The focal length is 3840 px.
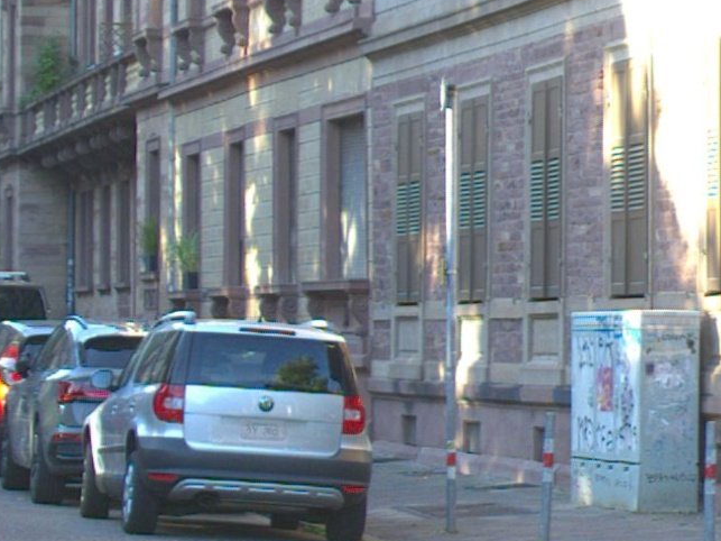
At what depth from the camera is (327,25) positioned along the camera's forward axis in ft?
155

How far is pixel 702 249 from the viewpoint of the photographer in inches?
1254

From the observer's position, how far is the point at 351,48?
44870 mm

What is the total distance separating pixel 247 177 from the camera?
52.7 meters

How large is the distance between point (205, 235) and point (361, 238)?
1073 centimetres

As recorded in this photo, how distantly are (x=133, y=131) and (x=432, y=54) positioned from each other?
23.3 meters

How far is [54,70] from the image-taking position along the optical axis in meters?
76.3

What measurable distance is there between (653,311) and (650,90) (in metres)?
1.91

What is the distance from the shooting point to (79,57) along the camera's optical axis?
76.3m

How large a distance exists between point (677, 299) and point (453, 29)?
8.84 meters

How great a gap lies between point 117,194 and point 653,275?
42.9 m

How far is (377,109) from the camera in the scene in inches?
1743

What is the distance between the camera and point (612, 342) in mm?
32075

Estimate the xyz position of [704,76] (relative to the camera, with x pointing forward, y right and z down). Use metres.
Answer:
(31.80, 2.85, -1.59)

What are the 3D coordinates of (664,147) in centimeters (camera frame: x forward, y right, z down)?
(3301, 262, -105)

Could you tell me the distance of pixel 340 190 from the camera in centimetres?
4641

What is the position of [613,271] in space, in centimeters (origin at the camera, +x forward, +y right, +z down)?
(3452, 228, 0)
